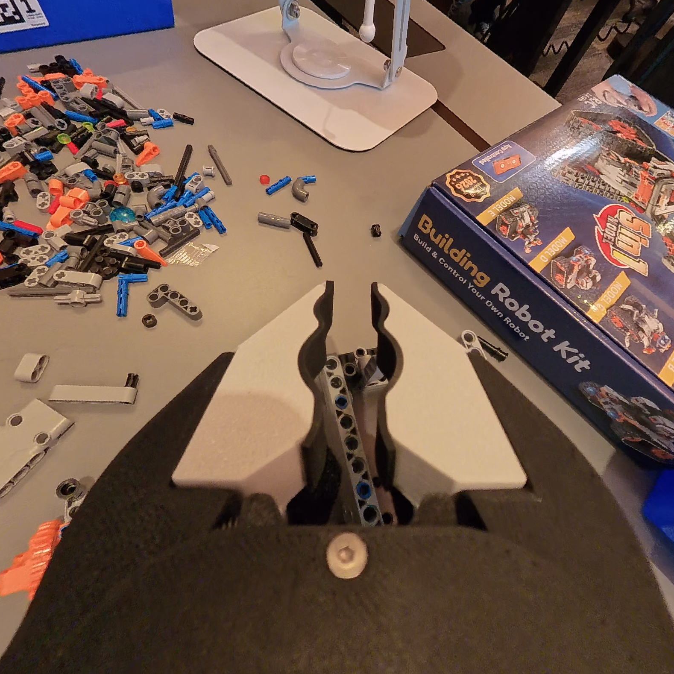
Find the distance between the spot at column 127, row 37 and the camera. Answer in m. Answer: 0.328 meters
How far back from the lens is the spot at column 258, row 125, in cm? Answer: 30.3 centimeters
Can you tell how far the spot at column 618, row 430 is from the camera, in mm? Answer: 211 millimeters
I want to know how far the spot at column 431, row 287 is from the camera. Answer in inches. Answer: 10.0 inches
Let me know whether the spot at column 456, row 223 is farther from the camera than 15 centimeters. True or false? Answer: true
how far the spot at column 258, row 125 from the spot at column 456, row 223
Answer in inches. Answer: 8.3 inches
